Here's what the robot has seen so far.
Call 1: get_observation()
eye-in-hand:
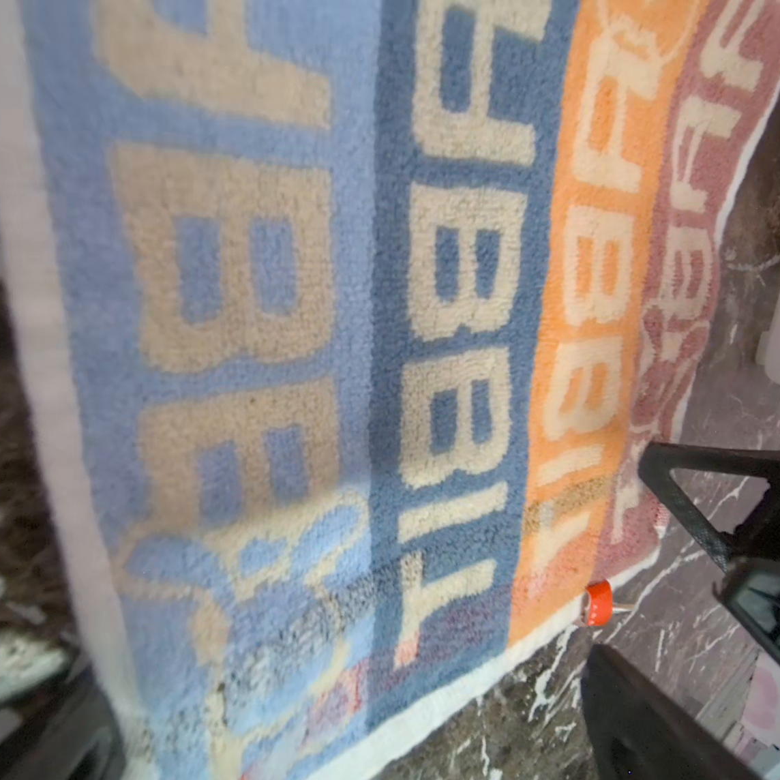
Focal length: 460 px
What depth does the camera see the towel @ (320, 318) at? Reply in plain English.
10 cm, roughly.
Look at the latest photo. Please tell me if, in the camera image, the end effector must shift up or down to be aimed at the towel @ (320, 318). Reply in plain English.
Up, in its own frame.
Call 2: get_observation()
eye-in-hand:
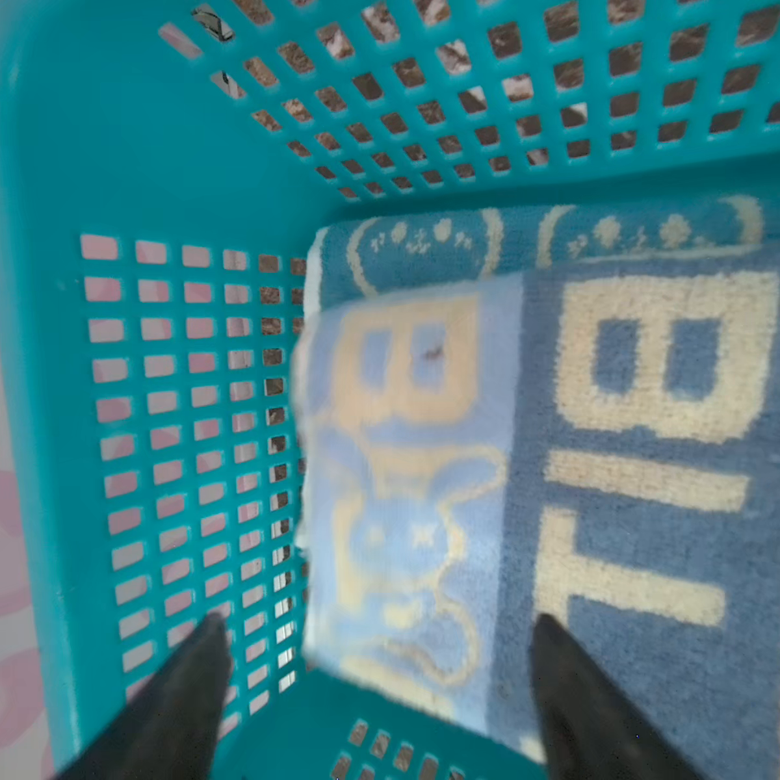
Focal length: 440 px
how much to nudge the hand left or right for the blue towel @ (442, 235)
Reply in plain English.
2 cm right to line up with the blue towel @ (442, 235).
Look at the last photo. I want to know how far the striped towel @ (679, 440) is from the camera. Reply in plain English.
Estimated at 10 cm.
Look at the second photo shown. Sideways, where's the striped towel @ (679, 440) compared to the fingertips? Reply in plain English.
About 7 cm right.
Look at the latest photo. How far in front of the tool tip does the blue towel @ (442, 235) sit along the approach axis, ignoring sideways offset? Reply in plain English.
8 cm along the approach axis.
